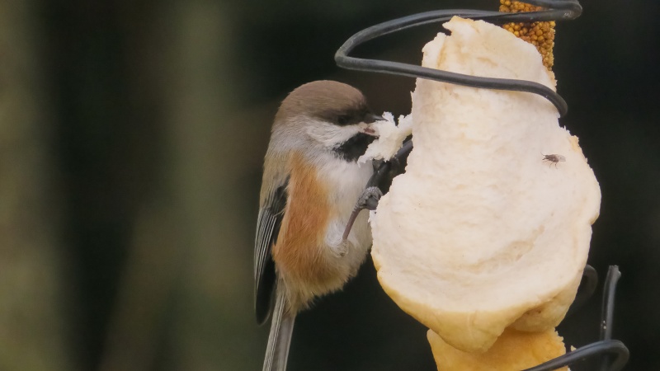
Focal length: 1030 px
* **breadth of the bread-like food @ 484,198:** 6.4 cm
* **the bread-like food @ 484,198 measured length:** 9.7 cm
